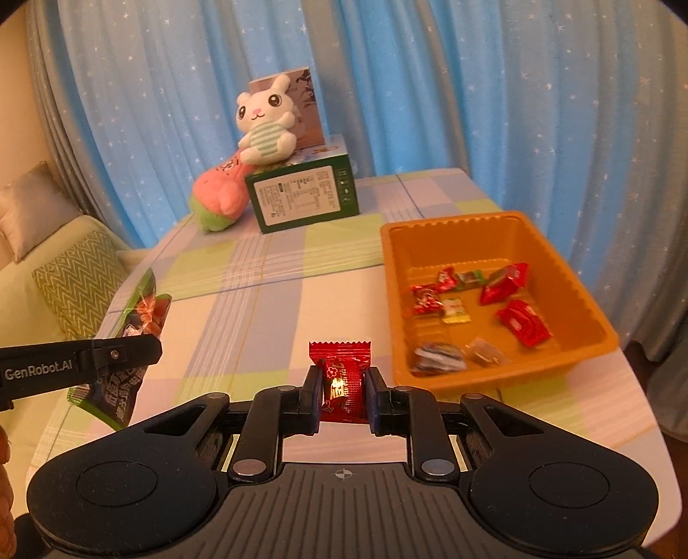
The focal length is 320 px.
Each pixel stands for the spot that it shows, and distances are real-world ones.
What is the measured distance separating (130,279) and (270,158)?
0.421m

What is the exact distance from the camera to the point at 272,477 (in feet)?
0.182

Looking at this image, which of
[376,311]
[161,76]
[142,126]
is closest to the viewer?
[376,311]

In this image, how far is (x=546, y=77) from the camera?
54.4cm

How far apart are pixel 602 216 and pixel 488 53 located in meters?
0.609

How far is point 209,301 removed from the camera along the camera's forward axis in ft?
1.644

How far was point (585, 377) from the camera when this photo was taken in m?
0.262

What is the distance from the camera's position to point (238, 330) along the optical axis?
0.432 meters

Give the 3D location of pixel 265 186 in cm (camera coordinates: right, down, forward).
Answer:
(-14.7, -21.4, 58.7)

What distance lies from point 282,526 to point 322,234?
57.4cm

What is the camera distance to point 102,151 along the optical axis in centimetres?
104.0

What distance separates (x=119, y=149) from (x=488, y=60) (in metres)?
1.411

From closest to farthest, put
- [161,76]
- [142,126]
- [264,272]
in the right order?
1. [264,272]
2. [161,76]
3. [142,126]

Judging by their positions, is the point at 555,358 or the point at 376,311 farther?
the point at 376,311

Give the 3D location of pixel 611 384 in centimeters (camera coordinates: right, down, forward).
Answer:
(28.6, 9.2, 24.4)

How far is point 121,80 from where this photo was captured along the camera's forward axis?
2.660ft

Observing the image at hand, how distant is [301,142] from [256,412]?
2.271 feet

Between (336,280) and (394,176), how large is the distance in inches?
17.41

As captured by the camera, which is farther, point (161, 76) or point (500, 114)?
point (161, 76)

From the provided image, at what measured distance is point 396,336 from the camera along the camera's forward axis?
0.939ft

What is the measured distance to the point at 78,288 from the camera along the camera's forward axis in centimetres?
98.3

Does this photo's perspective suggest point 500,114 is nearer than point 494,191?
Yes

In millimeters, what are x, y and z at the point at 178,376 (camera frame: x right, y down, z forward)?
(-218, 105, 383)
